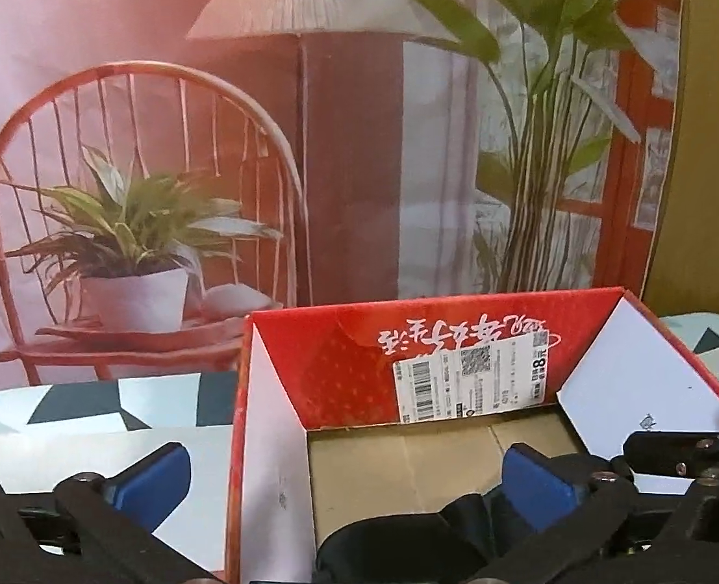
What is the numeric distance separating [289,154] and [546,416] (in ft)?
1.23

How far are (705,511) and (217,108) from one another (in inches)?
20.39

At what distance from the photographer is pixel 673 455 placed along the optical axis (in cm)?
15.7

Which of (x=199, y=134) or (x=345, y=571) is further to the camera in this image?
(x=199, y=134)

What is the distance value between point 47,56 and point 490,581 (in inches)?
22.89

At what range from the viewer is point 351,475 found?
356 mm

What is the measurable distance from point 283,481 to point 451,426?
0.17 metres

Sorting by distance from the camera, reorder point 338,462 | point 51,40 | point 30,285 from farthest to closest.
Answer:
point 30,285 → point 51,40 → point 338,462

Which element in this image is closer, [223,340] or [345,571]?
[345,571]

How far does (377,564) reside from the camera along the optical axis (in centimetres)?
26.6

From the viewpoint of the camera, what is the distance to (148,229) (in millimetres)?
525

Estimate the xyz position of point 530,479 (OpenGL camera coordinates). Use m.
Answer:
(0.047, -0.050, -0.118)

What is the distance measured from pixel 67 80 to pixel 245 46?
0.20 meters

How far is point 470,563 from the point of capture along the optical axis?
27.5 cm

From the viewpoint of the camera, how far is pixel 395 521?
300mm

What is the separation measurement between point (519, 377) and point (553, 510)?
0.30m

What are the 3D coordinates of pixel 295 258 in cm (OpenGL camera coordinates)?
(-7.6, 4.0, -58.2)

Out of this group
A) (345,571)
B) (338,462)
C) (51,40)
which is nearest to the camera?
(345,571)

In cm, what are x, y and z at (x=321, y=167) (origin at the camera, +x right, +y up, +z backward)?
(-4.1, 13.9, -53.0)

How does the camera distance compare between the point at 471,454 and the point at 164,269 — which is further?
the point at 164,269

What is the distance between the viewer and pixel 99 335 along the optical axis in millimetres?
578

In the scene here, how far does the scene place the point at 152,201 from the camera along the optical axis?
1.672ft

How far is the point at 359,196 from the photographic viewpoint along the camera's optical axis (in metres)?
0.55
